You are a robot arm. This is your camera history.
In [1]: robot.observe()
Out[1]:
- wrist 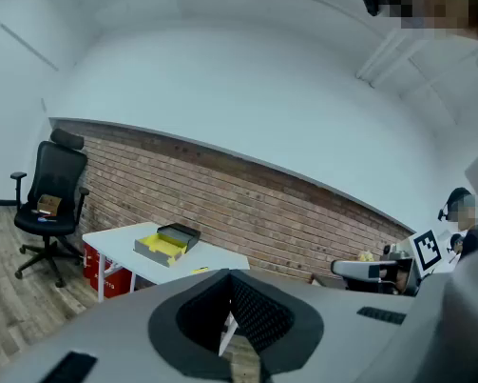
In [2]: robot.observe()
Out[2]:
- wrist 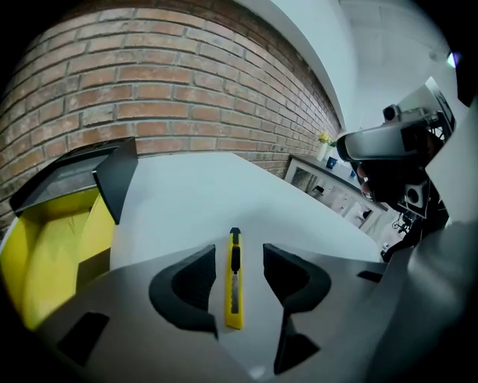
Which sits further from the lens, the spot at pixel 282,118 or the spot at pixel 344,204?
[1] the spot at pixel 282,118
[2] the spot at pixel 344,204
[2] the spot at pixel 344,204
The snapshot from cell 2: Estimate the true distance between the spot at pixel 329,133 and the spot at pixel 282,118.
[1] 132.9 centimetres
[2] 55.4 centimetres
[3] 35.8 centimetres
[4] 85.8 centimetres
[1] 132.9 centimetres
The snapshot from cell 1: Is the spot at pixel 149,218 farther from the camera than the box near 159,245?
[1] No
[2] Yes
[2] Yes
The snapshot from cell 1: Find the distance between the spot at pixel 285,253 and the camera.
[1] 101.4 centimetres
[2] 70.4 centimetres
[1] 101.4 centimetres
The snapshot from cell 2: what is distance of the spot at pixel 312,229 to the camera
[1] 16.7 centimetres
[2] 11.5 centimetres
[1] 16.7 centimetres
